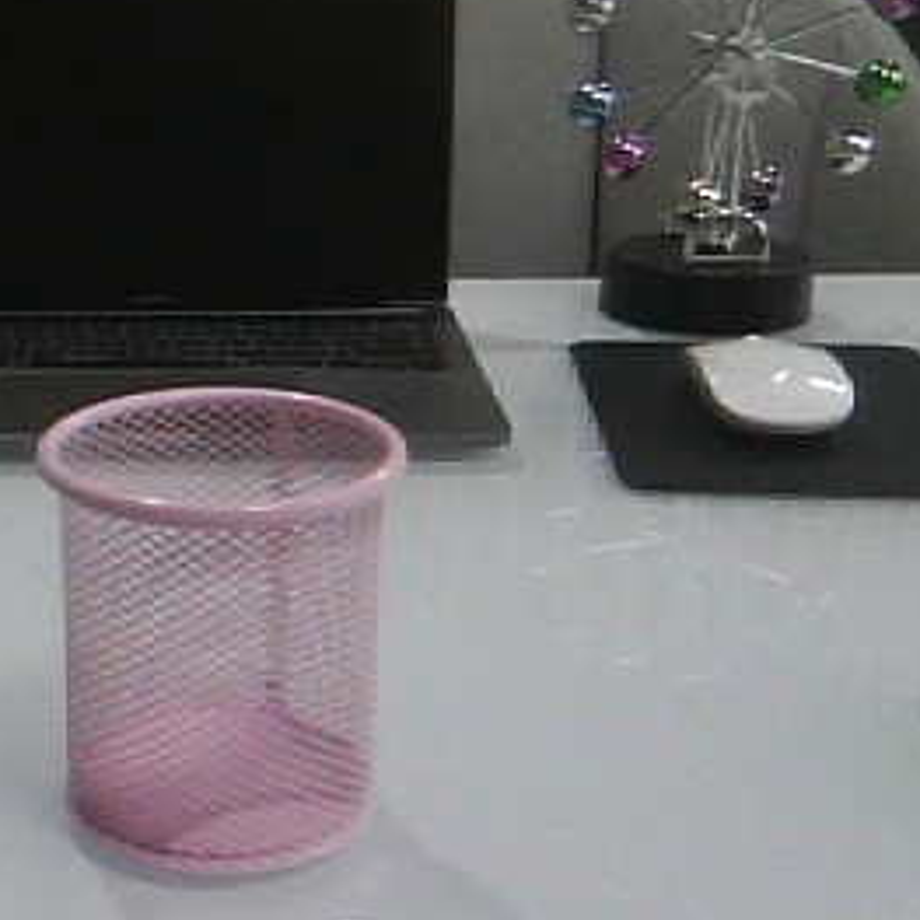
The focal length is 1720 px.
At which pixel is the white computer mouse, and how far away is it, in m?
(753, 386), 0.705 m
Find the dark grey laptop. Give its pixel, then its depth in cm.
(117, 138), 86.8 cm
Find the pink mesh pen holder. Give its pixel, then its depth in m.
(225, 547), 0.385 m
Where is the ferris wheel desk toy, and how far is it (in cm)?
(736, 26), 85.2 cm
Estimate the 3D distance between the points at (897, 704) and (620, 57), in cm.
75.2
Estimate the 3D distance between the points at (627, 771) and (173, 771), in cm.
13.9
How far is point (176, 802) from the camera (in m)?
0.413
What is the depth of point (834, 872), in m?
0.427
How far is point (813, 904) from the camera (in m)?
0.414
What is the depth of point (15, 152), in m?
0.871
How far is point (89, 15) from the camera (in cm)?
85.5
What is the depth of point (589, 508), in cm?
65.2
